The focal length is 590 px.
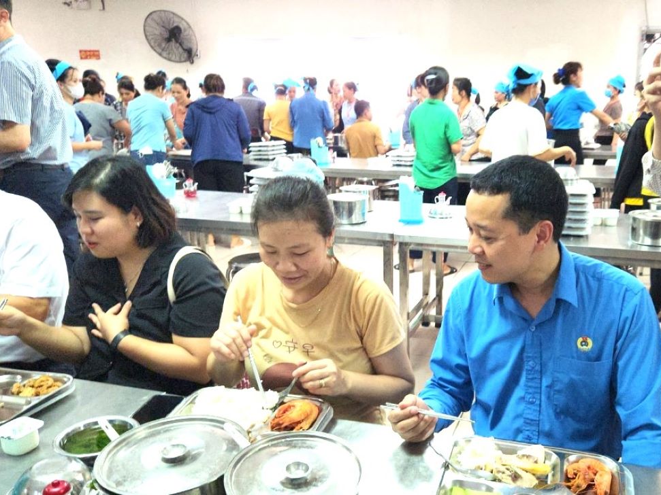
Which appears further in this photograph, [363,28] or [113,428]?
[363,28]

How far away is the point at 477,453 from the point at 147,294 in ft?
3.69

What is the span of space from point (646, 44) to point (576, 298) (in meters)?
8.63

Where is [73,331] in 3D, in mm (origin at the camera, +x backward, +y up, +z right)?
(-1909, -275, -839)

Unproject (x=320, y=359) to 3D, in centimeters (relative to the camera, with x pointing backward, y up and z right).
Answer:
(-161, -31, -3)

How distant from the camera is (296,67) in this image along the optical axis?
1025 cm

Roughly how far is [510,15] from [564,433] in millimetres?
8702

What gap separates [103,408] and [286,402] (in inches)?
17.8

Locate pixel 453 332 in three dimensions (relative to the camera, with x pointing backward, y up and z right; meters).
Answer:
(-1.60, -0.23, 0.33)

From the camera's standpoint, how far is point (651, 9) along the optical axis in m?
8.27

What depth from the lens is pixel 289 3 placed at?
997 centimetres

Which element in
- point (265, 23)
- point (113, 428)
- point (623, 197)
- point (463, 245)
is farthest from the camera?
point (265, 23)

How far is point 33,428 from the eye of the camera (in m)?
1.25

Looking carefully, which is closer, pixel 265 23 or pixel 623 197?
pixel 623 197

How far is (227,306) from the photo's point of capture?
1.76m

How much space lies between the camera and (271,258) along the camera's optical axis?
5.27 feet

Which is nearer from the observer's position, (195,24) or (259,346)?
(259,346)

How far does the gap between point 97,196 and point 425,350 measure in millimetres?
2499

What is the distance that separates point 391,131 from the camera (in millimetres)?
7672

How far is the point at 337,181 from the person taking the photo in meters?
7.57

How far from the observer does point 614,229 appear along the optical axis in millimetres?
3025

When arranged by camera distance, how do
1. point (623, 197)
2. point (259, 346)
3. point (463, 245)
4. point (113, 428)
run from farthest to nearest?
point (623, 197)
point (463, 245)
point (259, 346)
point (113, 428)

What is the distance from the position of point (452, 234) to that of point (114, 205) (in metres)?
1.77
